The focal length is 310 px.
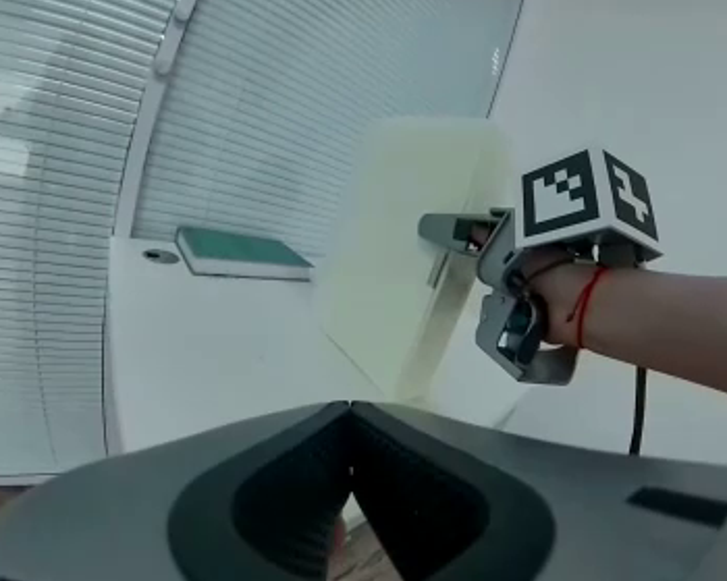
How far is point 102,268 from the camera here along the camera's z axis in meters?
0.539

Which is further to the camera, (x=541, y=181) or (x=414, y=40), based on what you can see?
(x=414, y=40)

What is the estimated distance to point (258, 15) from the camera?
0.486 m

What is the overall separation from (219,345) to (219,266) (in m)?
0.218

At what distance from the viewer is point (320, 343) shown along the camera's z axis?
1.459 feet

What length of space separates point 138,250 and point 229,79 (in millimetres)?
392

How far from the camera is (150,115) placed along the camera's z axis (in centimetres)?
44.9

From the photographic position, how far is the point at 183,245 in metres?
0.542

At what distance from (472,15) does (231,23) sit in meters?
0.852

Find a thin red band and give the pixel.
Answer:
(584, 308)

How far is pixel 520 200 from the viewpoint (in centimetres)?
20.5

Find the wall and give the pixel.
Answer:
(725, 54)

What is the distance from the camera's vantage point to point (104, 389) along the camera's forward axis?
64.6cm

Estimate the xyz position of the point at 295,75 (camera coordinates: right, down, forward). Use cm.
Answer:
(-15.3, -48.9, 60.5)

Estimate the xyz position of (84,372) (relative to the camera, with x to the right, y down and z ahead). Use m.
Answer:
(-0.665, 0.219, 0.599)

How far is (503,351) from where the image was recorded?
225 mm

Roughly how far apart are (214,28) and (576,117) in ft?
3.841

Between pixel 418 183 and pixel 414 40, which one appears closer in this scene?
pixel 418 183

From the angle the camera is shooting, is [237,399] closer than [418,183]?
Yes
